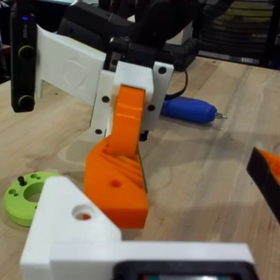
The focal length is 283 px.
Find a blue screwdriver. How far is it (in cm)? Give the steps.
Location: (187, 109)
Edge pixels: (192, 121), (197, 100)
Apparent size = √((197 - 192)² + (121 - 100)²) = 22 px
True size ≈ 4.4 cm
Distance from the camera = focal length × true size / apparent size = 283 × 4.4 / 22 = 56.6 cm
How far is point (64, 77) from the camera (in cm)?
32.4
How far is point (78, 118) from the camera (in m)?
0.576
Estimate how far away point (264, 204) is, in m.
0.392
